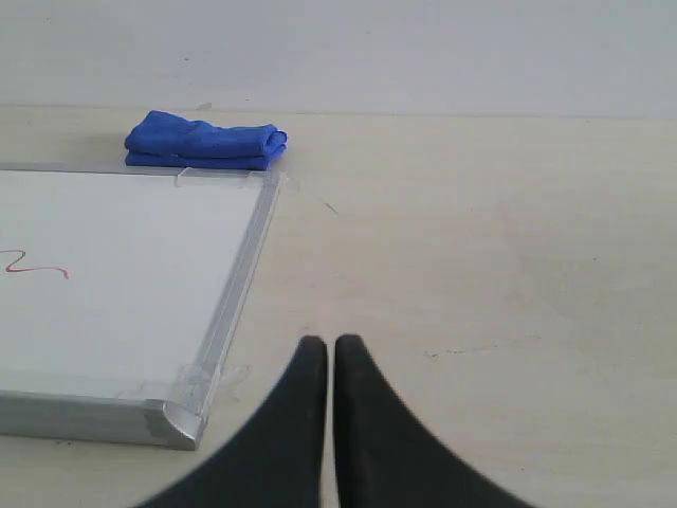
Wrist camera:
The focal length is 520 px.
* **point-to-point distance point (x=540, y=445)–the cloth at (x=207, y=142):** 40.3cm
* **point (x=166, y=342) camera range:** 35.1cm
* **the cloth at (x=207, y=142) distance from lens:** 53.4cm
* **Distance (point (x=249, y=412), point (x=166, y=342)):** 8.1cm
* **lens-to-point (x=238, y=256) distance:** 42.4cm
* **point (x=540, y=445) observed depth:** 29.2cm
